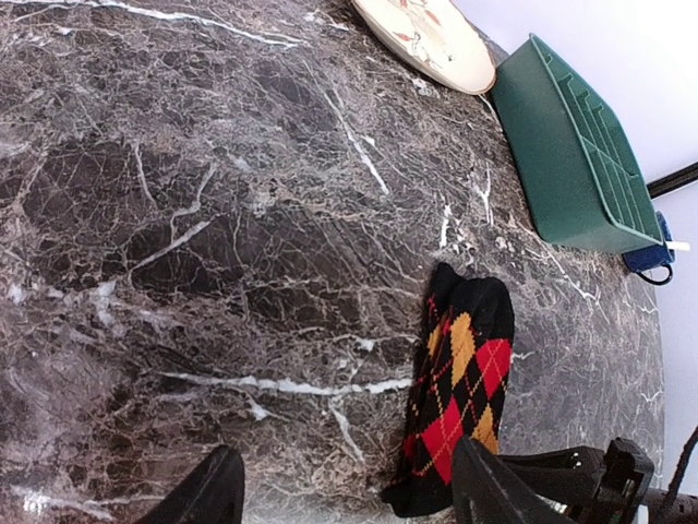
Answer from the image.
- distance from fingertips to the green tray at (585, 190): 31 centimeters
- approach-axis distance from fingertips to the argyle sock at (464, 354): 12 centimeters
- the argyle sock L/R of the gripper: right
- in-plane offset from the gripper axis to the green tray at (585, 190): 22 centimeters right / 3 centimeters up
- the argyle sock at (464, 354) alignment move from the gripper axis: 8 centimeters right / 6 centimeters down
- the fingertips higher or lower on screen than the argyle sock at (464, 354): lower
